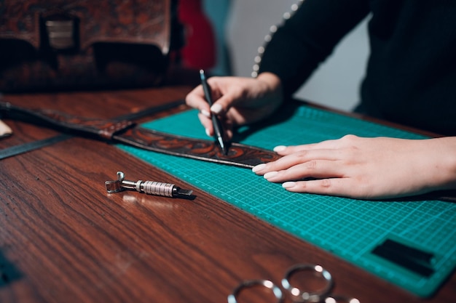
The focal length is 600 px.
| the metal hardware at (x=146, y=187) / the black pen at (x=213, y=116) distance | 0.144 m |
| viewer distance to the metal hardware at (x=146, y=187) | 0.534 m |
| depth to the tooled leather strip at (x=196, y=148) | 0.620 m |
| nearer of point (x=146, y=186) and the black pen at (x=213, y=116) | Point (x=146, y=186) |
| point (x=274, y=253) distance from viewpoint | 0.472 m |
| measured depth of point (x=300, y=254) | 0.471 m |
